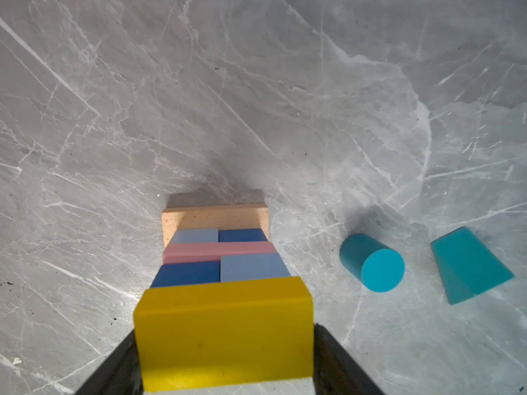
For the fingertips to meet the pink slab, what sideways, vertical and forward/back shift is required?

Left by 0.5 cm / up by 1.0 cm / forward by 4.0 cm.

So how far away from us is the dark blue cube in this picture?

About 15.0 cm.

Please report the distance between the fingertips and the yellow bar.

About 2.4 cm.

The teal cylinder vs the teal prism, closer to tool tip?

The teal cylinder.

